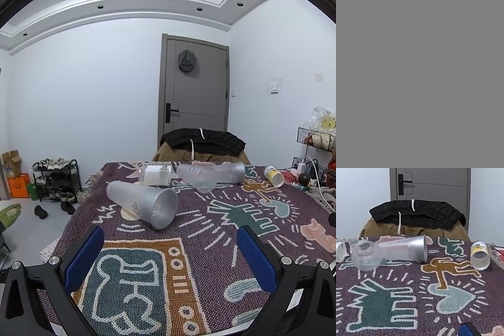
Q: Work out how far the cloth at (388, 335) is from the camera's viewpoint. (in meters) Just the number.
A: 0.25
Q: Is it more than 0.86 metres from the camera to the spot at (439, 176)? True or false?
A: True.
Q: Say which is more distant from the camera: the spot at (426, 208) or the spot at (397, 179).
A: spot at (397, 179)
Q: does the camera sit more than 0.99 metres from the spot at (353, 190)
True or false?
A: True.
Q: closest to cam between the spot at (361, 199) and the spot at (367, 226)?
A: spot at (367, 226)
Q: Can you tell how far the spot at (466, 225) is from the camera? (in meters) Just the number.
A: 1.93
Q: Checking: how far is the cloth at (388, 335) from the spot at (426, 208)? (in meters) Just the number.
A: 0.70
